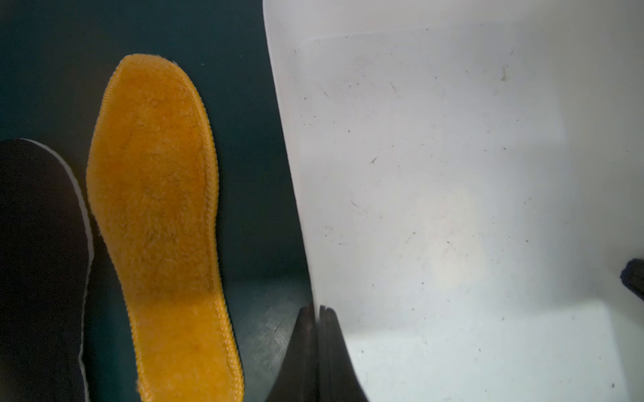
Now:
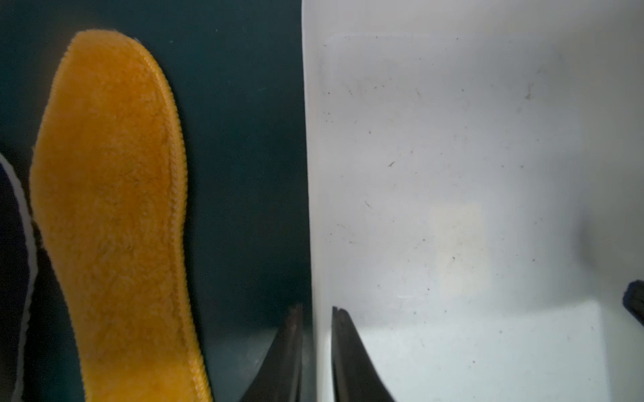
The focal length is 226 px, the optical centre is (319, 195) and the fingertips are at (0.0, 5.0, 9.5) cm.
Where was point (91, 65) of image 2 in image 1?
[139, 84]
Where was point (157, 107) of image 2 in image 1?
[194, 120]
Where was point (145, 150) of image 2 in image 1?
[184, 156]
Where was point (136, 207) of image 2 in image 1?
[177, 202]
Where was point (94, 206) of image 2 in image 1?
[142, 201]
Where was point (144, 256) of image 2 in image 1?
[185, 243]
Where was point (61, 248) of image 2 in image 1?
[116, 235]
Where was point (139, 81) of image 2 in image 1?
[179, 98]
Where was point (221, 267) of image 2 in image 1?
[245, 253]
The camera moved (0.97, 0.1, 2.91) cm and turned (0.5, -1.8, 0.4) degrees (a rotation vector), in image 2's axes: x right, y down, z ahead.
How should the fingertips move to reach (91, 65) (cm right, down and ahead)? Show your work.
Same point in image 1: (139, 84)
Lens distortion: small
Without the rotation = (139, 84) rotated by (-0.5, 1.8, -0.4) degrees = (150, 90)
Shift in x = 150 - 91 = 59 px
Pixels from centre = 150 - 319 = -169 px
Depth = (focal length * move right - pixels from centre * move ahead) / shift = (226 * 0.97 - (-169) * 2.91) / 59 = (219.22 - (-491.79)) / 59 = 711.01 / 59 = 12.1 cm
Right of the camera: about -12.3 cm
Down from the camera: about -6.6 cm
From the fingertips = (right, down, depth) - fingertips = (-12.3, -6.6, 12.1) - (0.0, 5.0, 9.5) = (-12.3, -11.6, 2.6) cm
Between the fingers? no
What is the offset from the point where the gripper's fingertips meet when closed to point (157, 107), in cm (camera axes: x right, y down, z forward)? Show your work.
Same point in image 1: (194, 120)
Lens distortion: small
Without the rotation = (194, 120) rotated by (-0.5, 1.8, -0.4) degrees = (203, 124)
Shift in x = 203 - 157 = 46 px
Pixels from centre = 203 - 319 = -116 px
Depth = (focal length * move right - pixels from centre * move ahead) / shift = (226 * 0.97 - (-116) * 2.91) / 46 = (219.22 - (-337.56)) / 46 = 556.78 / 46 = 12.1 cm
Right of the camera: about -8.7 cm
Down from the camera: about -4.4 cm
From the fingertips = (right, down, depth) - fingertips = (-8.7, -4.4, 12.1) - (0.0, 5.0, 9.5) = (-8.7, -9.4, 2.6) cm
Between the fingers? no
